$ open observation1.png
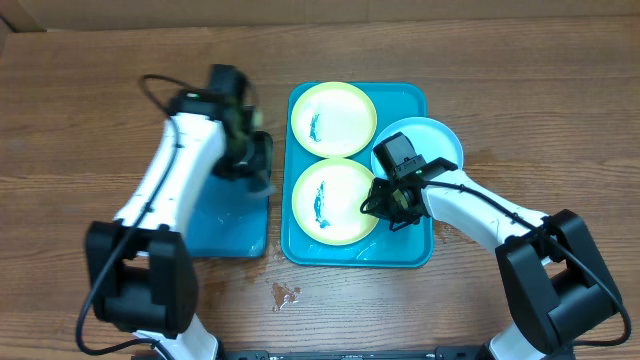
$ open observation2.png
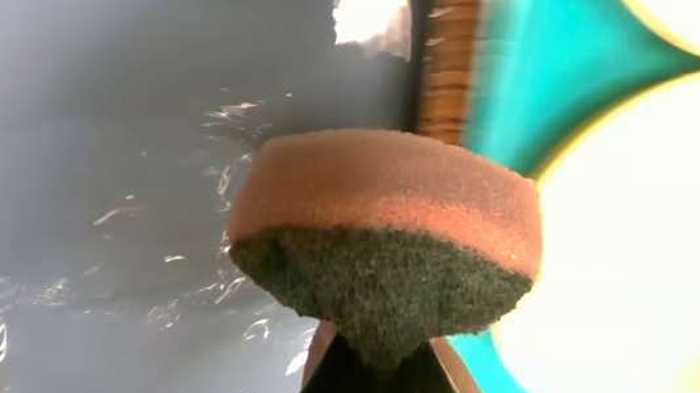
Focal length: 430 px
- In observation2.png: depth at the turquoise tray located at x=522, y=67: 16 centimetres
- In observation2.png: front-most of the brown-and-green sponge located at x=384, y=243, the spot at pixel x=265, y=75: the brown-and-green sponge located at x=384, y=243
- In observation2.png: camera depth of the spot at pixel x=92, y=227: 18 centimetres
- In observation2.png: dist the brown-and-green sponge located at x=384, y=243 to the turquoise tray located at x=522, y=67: 13 centimetres
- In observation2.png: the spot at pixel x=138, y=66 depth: 15 centimetres
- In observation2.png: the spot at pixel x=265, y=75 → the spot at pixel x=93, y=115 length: 6 centimetres
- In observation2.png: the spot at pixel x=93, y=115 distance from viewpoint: 16 centimetres
